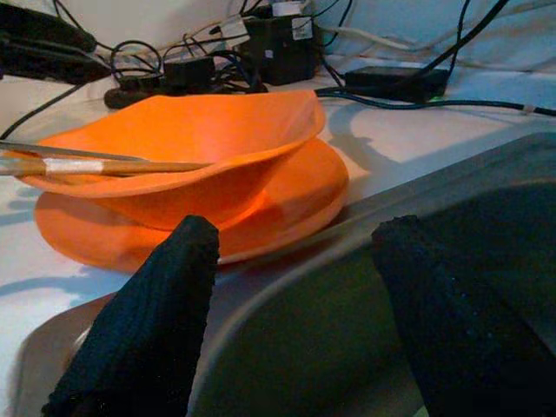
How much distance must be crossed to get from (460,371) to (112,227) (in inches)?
8.61

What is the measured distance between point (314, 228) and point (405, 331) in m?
0.108

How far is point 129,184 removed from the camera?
0.475 ft

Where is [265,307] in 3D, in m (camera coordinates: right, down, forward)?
(-0.008, 0.054, 0.179)

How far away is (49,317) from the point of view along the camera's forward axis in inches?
7.05

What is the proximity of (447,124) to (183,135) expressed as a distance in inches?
10.41

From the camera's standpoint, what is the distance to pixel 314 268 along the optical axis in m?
0.197

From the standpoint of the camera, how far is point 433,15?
16.74 inches

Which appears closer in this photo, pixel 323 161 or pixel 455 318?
pixel 455 318

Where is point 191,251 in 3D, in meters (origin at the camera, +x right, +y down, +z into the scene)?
(-0.021, 0.012, 0.083)

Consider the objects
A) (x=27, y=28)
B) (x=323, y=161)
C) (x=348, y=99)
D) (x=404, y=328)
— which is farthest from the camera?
(x=348, y=99)

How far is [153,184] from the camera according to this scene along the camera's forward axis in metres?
0.142

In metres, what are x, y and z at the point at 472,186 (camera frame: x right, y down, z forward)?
(0.140, -0.011, 0.254)

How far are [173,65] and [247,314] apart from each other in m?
0.442

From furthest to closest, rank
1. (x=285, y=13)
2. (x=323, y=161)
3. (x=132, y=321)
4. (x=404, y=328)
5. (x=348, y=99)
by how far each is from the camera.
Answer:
1. (x=285, y=13)
2. (x=348, y=99)
3. (x=323, y=161)
4. (x=404, y=328)
5. (x=132, y=321)

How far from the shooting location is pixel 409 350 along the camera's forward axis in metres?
0.081

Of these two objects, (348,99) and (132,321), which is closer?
(132,321)

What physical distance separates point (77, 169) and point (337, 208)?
145 mm

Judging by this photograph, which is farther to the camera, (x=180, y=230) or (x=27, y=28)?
(x=27, y=28)

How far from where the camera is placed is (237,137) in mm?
283

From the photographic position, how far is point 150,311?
6.4cm

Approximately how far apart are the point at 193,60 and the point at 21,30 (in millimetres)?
333

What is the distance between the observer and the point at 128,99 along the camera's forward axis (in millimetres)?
576
